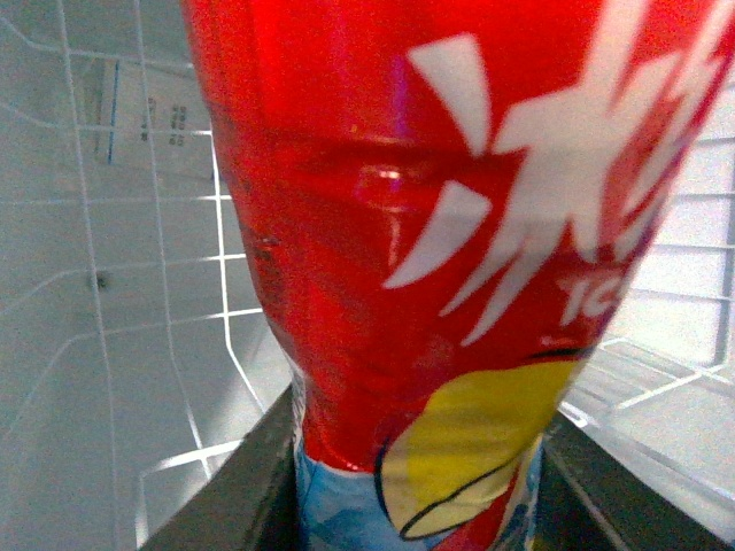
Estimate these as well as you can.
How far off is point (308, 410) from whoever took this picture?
Point (308, 410) appears at a camera distance of 2.6 in.

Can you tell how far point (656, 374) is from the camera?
Point (656, 374) has a depth from the camera of 13.0 in.

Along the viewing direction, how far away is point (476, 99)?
The image puts point (476, 99) at a depth of 1.8 in.

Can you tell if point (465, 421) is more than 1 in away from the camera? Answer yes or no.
yes

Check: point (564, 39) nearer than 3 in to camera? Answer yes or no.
yes

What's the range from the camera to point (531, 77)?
The distance from the camera to point (531, 77) is 1.8 in.

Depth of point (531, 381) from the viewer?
The distance from the camera to point (531, 381) is 2.5 in.

